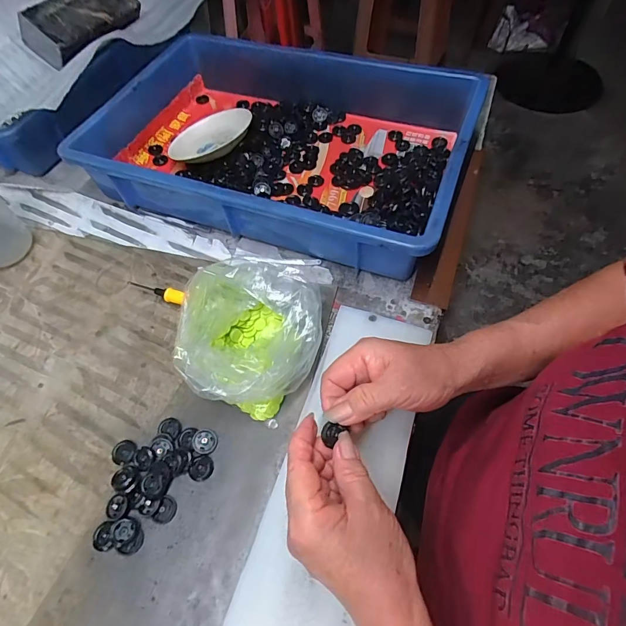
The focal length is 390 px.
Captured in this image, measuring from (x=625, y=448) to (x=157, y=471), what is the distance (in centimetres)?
31.3

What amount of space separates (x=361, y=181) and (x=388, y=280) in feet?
0.473

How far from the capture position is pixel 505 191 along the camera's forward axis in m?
1.270

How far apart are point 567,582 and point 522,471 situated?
63 mm

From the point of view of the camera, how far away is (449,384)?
26.9cm

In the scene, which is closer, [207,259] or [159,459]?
[159,459]

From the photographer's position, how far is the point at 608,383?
0.207 metres

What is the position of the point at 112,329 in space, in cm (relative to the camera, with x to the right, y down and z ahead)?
(-20.5, 1.6, 39.9)

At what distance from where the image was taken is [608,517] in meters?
0.178

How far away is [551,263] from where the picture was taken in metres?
1.145

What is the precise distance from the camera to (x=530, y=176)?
4.229ft

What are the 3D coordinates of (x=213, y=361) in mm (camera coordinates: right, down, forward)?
(-82, 40, 320)

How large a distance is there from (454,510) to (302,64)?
55.0cm

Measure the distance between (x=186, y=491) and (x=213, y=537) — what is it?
1.64 inches

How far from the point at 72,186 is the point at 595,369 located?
58.4 centimetres

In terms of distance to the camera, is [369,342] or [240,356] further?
[240,356]

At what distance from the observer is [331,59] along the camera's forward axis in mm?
499

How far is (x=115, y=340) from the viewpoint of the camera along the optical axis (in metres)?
0.393

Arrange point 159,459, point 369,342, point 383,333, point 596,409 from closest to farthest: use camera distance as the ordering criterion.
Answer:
1. point 596,409
2. point 369,342
3. point 159,459
4. point 383,333

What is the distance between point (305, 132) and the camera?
0.531 m

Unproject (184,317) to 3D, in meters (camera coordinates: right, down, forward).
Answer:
(-0.112, 0.004, 0.341)

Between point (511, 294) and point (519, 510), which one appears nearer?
point (519, 510)

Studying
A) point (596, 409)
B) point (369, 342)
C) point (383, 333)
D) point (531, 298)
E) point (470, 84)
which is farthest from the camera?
point (531, 298)
